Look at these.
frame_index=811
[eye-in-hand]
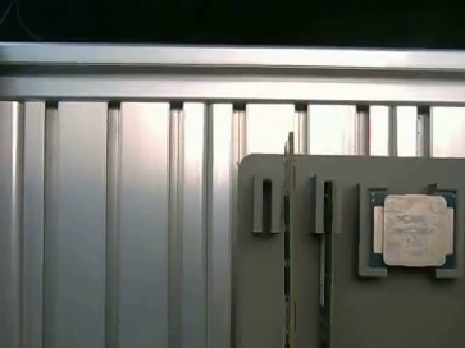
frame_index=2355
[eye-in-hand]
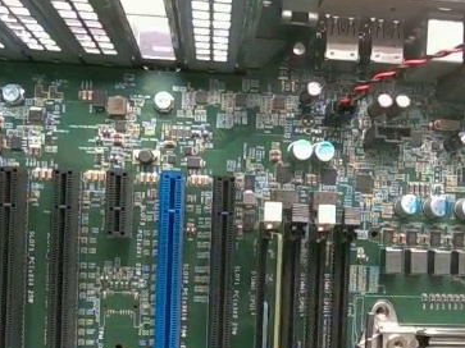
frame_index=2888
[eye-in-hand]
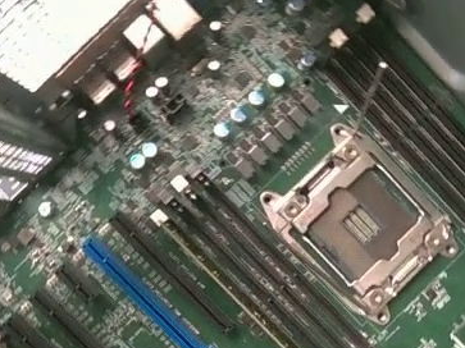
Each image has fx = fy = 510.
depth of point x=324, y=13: 29.7 cm
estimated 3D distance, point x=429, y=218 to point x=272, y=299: 10.2 cm
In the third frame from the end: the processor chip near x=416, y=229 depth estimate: 29.6 cm
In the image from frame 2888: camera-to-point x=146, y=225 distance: 28.6 cm
